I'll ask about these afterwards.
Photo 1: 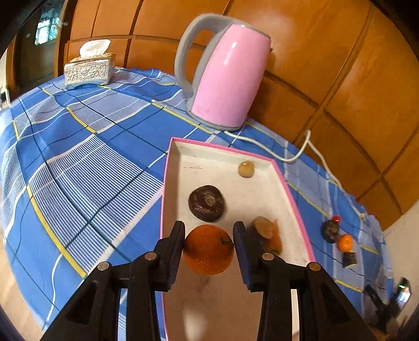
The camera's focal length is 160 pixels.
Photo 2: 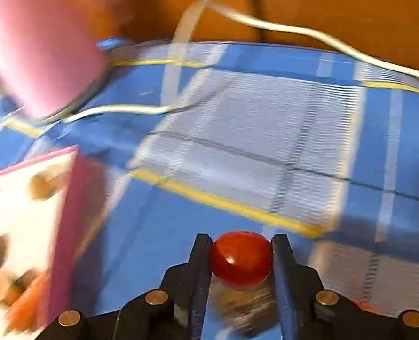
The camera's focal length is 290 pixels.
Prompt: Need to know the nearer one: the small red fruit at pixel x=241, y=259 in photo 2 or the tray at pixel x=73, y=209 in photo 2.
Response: the small red fruit

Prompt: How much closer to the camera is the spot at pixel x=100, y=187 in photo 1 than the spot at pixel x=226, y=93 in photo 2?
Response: 12.5 centimeters

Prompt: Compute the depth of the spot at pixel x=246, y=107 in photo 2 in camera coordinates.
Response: approx. 27.8 centimeters

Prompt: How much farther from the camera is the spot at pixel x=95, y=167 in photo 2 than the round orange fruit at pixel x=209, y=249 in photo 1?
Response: 18.0 centimeters

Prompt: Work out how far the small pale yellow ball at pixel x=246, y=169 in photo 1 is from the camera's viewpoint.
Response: approx. 25.4 centimeters

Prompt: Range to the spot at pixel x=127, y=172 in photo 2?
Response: approx. 26.5 centimeters

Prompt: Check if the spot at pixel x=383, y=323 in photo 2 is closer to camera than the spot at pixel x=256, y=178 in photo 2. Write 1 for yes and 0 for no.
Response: 1

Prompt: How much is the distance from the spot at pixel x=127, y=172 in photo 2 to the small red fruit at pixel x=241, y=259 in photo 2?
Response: approx. 18.1 centimeters

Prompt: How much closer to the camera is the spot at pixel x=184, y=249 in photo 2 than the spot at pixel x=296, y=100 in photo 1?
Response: 17.5 centimeters

